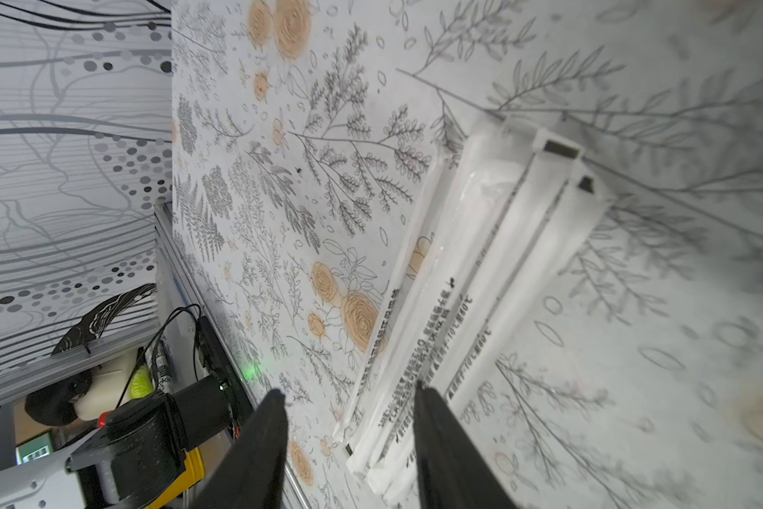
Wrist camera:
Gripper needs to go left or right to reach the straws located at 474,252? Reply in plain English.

Compared with the jaws, the straws located at 474,252 are off to the right.

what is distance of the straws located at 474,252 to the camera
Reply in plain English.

The camera's distance to the straws located at 474,252 comes out to 14.2 centimeters.

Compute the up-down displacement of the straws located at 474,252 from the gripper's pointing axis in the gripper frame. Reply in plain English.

To line the gripper up with the straws located at 474,252 in its own frame, it must move 1.1 centimeters up.

